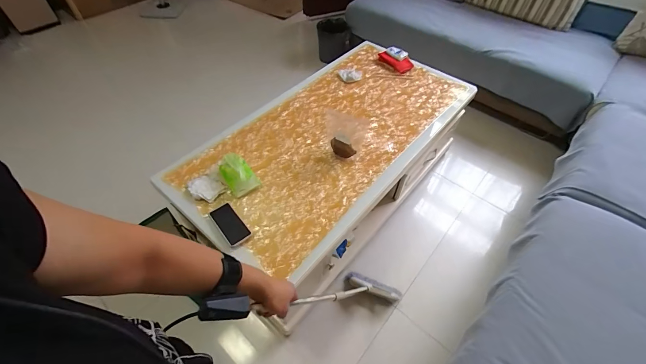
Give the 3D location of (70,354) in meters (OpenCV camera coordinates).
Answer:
(-0.163, 0.111, 0.197)

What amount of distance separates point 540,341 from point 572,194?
2.084 ft

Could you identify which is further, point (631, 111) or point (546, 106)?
point (546, 106)

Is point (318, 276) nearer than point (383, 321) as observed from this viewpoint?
Yes

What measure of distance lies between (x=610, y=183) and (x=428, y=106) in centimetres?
76.0

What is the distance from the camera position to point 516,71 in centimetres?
182.9

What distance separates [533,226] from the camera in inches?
46.90

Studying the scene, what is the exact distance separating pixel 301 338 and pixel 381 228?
1.983ft

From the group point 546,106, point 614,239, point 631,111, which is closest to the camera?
point 614,239

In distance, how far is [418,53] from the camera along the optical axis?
2083 millimetres

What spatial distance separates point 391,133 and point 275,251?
72.4 centimetres

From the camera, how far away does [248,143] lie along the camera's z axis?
4.133 feet

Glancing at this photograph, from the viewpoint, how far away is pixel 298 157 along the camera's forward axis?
122.8 centimetres

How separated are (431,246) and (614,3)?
73.39 inches

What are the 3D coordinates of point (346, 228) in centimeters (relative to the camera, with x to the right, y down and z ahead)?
(8.1, 16.1, 106.4)

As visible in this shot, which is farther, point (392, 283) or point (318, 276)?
point (392, 283)

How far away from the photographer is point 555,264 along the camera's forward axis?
1.015m

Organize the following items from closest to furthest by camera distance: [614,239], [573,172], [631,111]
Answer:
[614,239] < [573,172] < [631,111]

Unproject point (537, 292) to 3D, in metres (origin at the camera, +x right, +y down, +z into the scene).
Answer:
(0.679, 0.351, 0.968)

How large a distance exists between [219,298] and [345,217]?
667 mm

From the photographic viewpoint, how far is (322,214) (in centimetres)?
106.0

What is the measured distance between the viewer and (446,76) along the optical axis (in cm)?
158.7

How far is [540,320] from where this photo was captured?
0.920m
